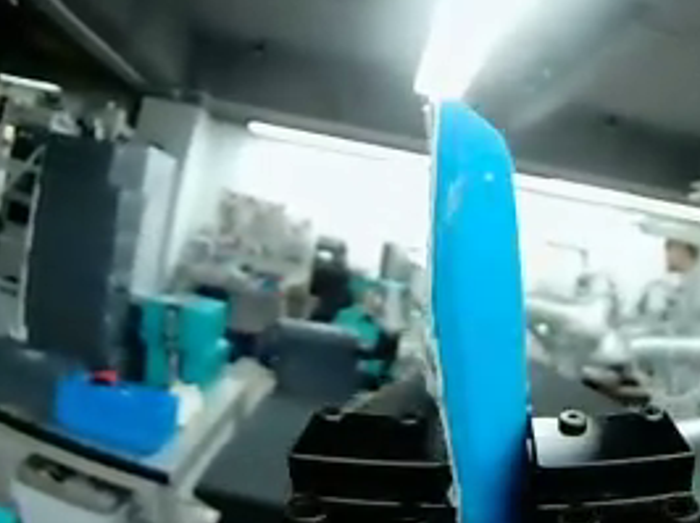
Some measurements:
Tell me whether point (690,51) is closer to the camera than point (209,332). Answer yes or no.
No.
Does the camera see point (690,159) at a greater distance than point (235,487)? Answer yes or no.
Yes.
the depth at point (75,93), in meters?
The depth is 5.22 metres.
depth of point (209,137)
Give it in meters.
5.87 metres.
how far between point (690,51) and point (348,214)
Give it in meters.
Around 3.61 metres.
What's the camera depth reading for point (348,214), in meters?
Roughly 5.65 metres.
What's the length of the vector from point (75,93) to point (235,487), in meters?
Roughly 5.27 metres.
